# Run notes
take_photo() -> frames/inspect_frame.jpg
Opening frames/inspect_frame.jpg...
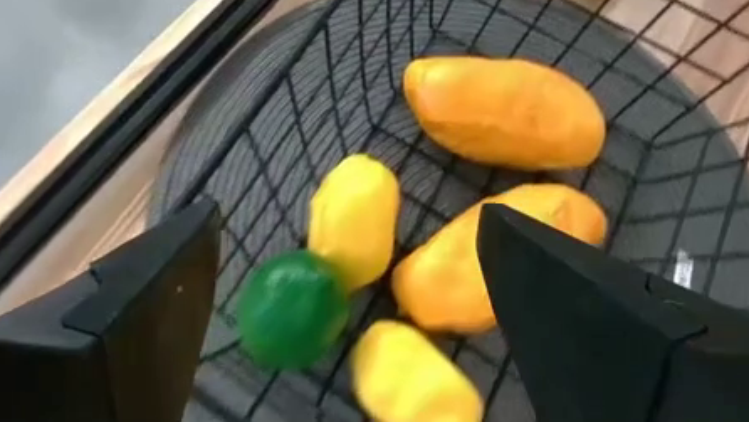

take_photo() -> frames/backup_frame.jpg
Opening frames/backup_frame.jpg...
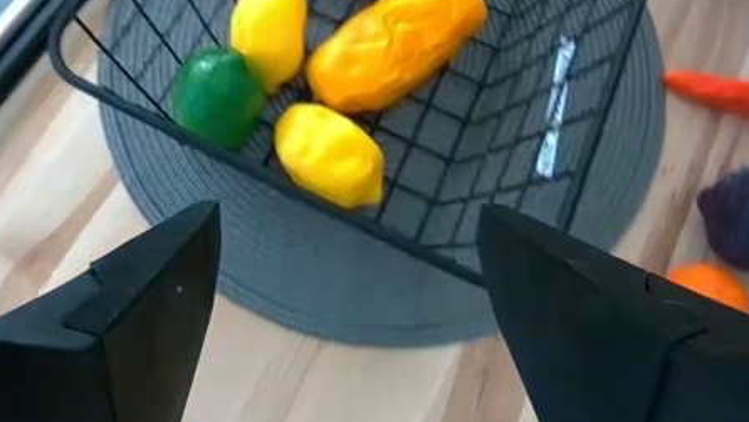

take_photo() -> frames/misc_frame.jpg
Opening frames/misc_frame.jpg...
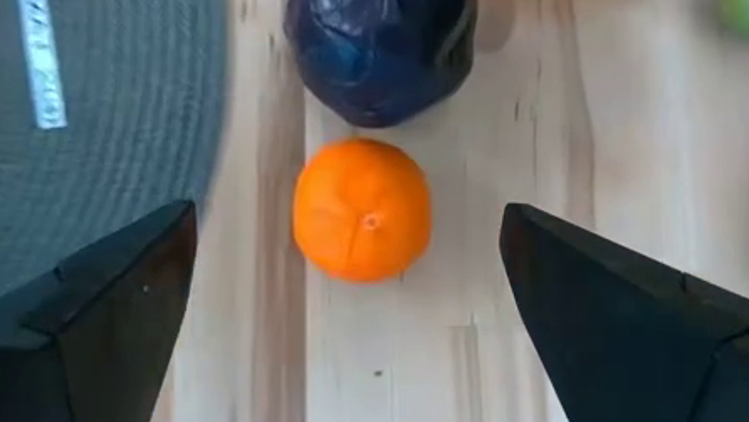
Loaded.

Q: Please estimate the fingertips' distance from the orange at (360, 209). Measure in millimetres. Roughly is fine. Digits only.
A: 45
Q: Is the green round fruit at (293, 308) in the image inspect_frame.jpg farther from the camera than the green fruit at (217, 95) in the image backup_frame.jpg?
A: no
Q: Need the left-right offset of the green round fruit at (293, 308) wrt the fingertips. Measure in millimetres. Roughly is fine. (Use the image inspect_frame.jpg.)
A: left: 18
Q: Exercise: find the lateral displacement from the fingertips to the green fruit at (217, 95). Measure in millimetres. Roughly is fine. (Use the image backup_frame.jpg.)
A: left: 60
